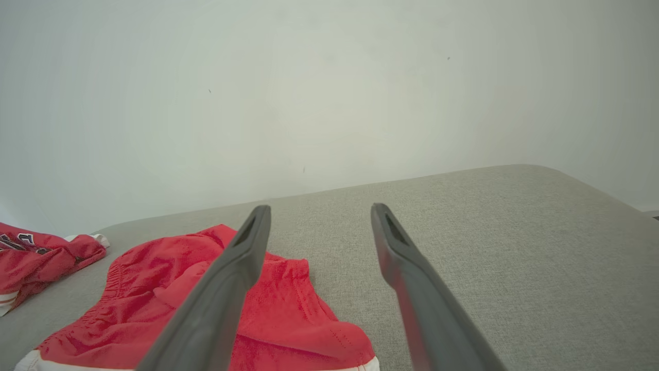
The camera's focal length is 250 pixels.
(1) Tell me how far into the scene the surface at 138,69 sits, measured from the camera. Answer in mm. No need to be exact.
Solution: Around 631 mm
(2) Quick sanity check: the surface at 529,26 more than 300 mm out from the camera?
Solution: Yes
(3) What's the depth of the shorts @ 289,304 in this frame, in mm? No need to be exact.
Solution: Around 240 mm
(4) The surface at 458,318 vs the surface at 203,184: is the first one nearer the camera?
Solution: Yes
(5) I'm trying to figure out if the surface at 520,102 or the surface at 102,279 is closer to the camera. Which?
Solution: The surface at 102,279
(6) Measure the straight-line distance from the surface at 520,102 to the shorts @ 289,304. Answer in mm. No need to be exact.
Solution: Around 675 mm
